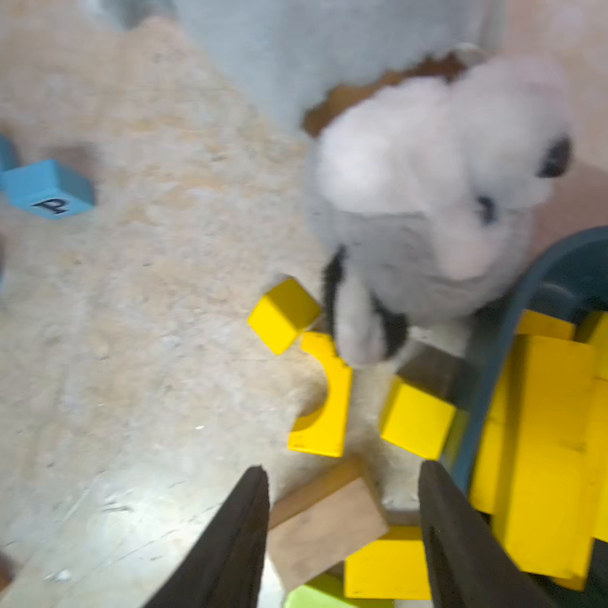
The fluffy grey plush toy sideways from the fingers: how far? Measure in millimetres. 33mm to the right.
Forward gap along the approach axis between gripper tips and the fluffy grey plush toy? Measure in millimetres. 71mm.
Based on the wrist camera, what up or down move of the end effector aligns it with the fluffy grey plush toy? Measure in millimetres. 85mm up.
